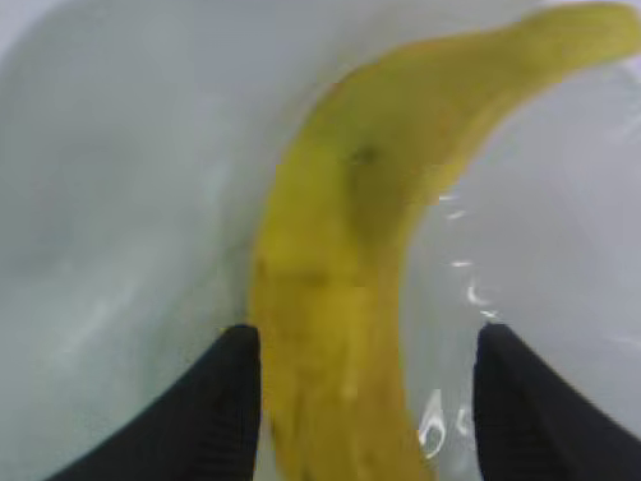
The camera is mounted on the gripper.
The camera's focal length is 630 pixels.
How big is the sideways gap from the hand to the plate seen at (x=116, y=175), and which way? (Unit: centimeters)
6.5 left
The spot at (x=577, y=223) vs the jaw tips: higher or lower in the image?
higher
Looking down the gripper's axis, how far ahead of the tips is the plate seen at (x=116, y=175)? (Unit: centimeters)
5.3
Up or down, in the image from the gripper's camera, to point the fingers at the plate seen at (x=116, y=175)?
up
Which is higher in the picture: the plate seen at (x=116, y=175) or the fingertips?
the plate seen at (x=116, y=175)
